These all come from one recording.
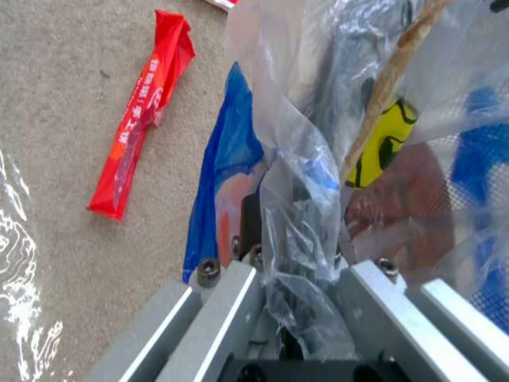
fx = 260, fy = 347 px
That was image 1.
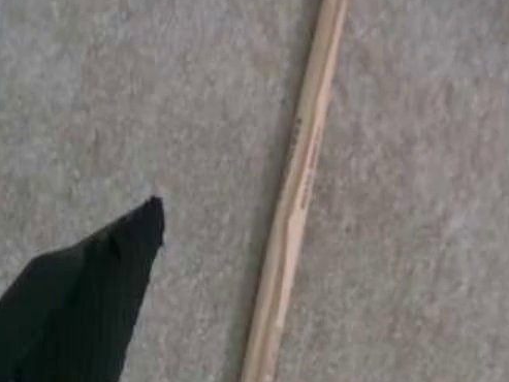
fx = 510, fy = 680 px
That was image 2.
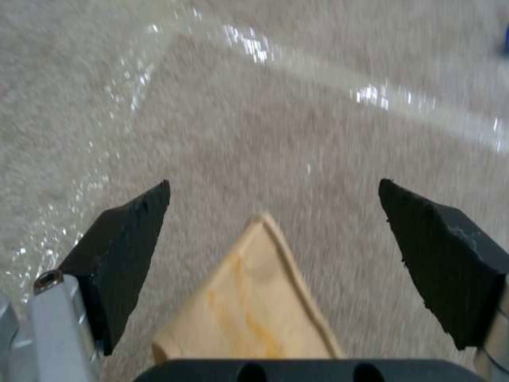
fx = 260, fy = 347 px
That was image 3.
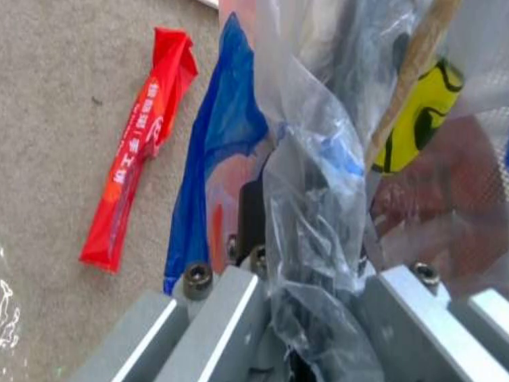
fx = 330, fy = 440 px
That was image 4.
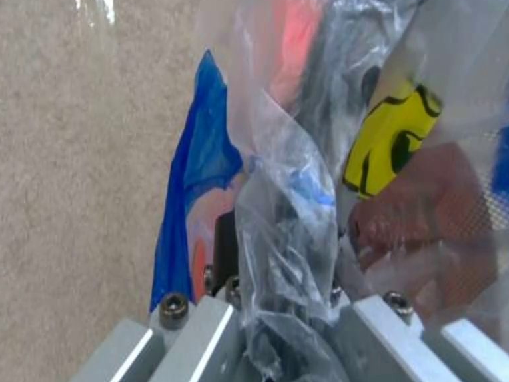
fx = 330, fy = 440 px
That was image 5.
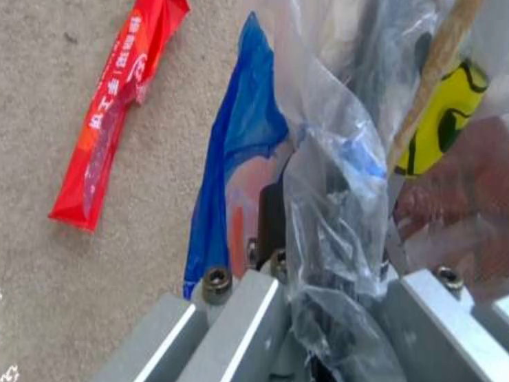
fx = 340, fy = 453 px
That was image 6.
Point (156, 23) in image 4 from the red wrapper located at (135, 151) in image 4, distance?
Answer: I'd say 15.1 cm.
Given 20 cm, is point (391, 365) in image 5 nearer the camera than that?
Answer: Yes.
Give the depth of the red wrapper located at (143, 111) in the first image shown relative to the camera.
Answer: I'd say 34.2 cm.
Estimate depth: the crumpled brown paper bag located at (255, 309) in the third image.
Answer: 12.7 cm.
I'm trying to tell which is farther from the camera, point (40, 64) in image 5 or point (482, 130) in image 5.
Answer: The farther one is point (40, 64) in image 5.
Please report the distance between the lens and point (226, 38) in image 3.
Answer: 32.6 cm.
